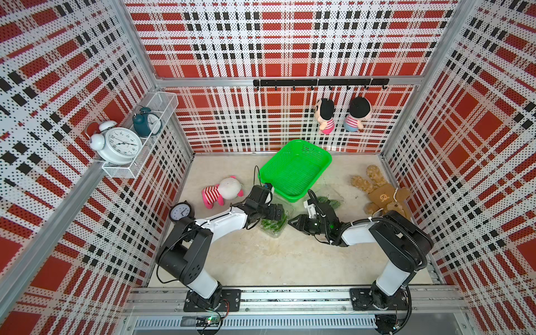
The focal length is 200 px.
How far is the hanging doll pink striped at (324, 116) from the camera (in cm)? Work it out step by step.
Opposite edges: (323, 98), (325, 134)
Actual span ≈ 17.1 cm
Span in the image = √((325 - 323)² + (134 - 98)²) = 36 px
Depth = focal length · actual span / span in the image = 200 · 17.1 / 36 = 95.0 cm
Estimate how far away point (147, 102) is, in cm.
83.6
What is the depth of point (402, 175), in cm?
111.5
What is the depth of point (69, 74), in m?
0.559
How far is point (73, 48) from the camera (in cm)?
56.9
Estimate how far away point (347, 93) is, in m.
0.989
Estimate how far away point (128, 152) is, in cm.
65.4
